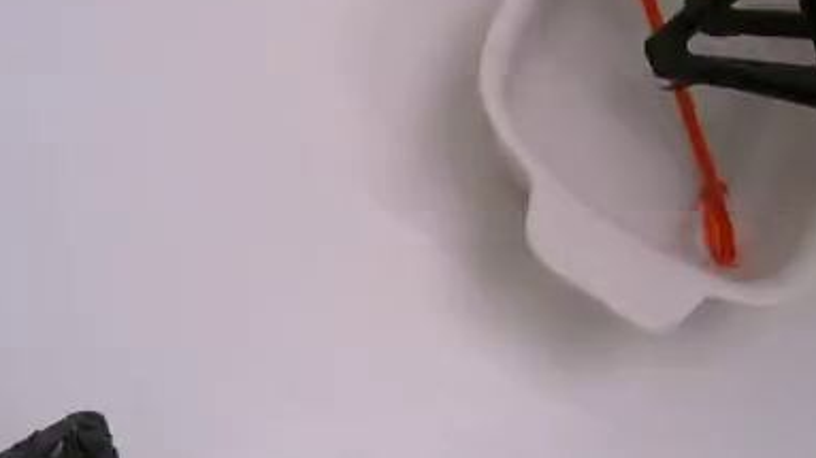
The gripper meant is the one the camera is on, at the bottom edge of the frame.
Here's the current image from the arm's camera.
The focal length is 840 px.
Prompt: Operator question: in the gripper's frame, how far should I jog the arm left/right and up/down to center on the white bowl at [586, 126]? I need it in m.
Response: Right by 0.025 m, down by 0.064 m

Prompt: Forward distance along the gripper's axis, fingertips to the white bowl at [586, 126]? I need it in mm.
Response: 230 mm

